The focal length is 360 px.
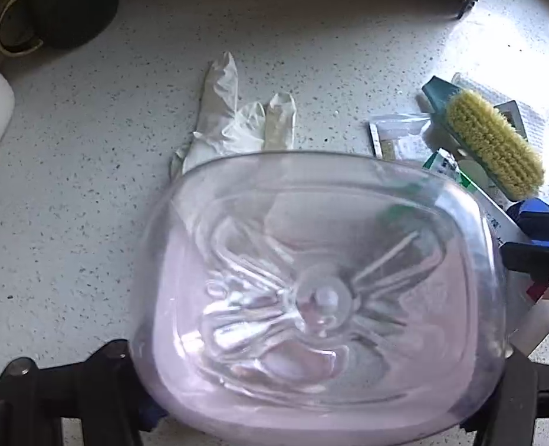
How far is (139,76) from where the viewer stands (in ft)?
0.776

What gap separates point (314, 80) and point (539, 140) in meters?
0.190

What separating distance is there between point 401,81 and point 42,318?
30.3cm

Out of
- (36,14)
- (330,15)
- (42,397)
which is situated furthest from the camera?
(330,15)

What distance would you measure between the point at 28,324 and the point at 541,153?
0.391m

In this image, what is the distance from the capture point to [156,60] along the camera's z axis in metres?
0.241

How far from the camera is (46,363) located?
18.3 cm

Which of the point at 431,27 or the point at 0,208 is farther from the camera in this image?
the point at 431,27

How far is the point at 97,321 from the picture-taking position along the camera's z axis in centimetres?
19.3

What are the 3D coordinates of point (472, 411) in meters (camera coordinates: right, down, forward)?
(0.042, 0.043, 0.063)

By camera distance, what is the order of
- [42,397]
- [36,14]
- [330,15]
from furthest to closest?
[330,15] > [36,14] > [42,397]

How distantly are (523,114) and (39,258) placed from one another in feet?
1.229

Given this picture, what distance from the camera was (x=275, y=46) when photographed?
24.9cm

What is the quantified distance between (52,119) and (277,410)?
0.835 ft

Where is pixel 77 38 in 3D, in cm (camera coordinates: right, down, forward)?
(-16.5, -14.4, 23.5)

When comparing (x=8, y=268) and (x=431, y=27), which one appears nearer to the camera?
(x=8, y=268)

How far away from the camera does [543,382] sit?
64 mm

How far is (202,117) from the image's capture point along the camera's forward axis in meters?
0.223

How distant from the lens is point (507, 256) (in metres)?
0.172

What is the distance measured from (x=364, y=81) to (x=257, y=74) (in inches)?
3.09

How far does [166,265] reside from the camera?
0.081 m

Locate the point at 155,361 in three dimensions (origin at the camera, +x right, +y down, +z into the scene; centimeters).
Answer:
(-2.7, 3.1, 7.3)
